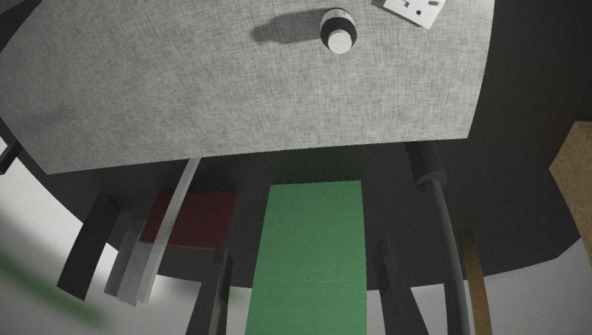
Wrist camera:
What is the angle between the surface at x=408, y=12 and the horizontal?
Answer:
0°
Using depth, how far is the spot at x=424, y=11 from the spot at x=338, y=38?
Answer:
17 cm
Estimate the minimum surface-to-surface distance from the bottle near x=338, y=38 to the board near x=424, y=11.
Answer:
5 cm
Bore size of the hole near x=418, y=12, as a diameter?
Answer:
1 cm
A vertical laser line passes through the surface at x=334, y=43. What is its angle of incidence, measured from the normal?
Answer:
0°
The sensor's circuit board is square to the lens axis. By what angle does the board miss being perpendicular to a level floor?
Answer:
42°
